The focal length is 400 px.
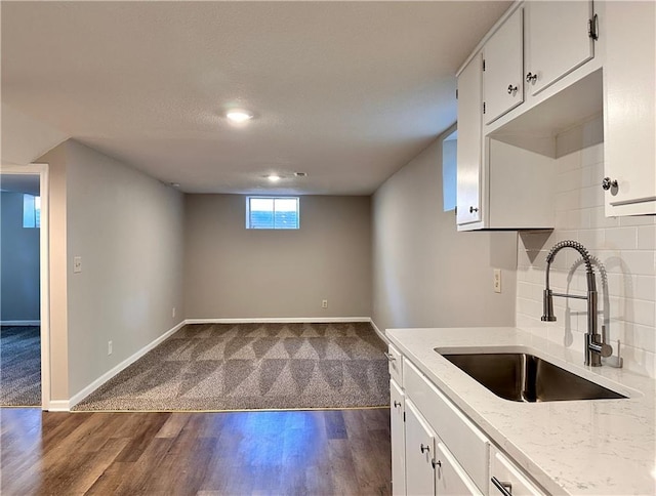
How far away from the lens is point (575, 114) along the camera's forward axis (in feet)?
4.80

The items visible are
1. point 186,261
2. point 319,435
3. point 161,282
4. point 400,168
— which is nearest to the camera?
point 319,435

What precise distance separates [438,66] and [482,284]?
1.28 metres

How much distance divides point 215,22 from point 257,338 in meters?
4.68

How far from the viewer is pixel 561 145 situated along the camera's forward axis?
1693mm

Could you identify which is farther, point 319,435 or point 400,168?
point 400,168

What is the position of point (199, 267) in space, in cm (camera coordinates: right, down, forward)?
(-214, 33, 659)

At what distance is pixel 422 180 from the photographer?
361cm

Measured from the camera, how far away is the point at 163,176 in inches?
194

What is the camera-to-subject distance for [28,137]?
2.86 meters

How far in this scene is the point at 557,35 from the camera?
121 cm

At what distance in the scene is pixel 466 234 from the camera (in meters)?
2.64

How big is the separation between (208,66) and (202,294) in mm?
5197

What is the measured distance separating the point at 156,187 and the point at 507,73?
4.72m

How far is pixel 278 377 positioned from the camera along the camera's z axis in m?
3.96

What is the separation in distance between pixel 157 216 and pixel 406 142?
11.6ft

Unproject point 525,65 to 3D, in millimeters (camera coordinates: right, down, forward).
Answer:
(690, -639, 1382)

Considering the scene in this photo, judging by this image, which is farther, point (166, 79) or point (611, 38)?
point (166, 79)

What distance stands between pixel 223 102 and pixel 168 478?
2.23 m

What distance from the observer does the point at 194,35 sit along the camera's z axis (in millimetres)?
1641

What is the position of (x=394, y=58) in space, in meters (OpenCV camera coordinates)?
(0.31, -0.89, 1.86)

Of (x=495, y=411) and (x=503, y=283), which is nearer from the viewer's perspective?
(x=495, y=411)

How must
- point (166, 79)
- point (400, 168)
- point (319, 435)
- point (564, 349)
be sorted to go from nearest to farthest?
point (564, 349) < point (166, 79) < point (319, 435) < point (400, 168)
